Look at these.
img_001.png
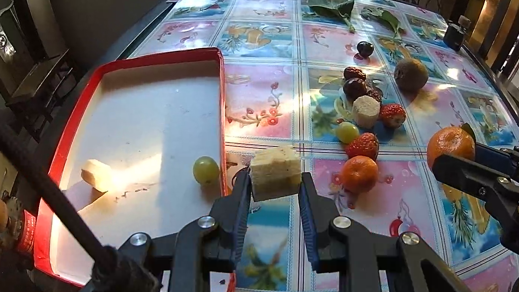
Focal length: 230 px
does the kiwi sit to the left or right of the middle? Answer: Right.
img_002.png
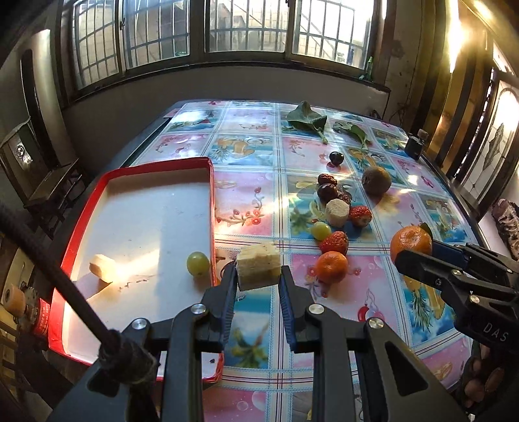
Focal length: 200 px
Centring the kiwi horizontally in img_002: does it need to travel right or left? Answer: Left.
